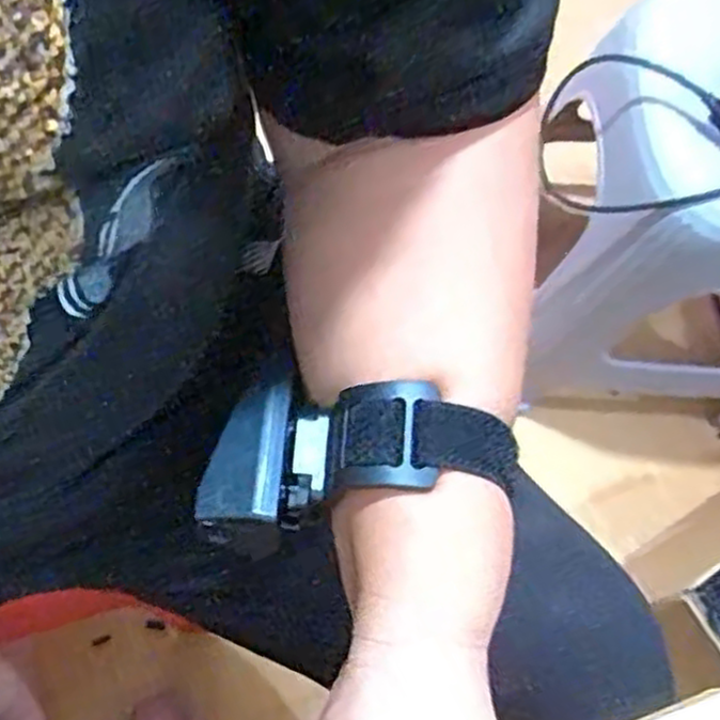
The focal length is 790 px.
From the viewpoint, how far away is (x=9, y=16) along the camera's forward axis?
0.164 meters

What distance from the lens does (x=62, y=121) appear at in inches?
7.07

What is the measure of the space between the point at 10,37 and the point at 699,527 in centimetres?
100.4

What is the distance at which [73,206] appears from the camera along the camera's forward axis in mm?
214

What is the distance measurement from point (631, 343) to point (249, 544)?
618 millimetres

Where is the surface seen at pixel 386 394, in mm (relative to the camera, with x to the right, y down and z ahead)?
(5, 14, 263)

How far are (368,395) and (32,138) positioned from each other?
0.133m

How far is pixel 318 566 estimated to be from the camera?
0.351 metres

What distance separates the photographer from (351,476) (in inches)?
10.16

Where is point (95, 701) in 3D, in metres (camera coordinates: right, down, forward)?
(-0.245, 0.316, 0.657)

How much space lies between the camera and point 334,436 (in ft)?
0.884

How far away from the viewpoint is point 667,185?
2.318 ft

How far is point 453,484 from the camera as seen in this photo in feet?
0.825

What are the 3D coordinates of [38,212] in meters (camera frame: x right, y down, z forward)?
(-0.089, -0.039, 0.209)

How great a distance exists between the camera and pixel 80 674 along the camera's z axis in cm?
66.5
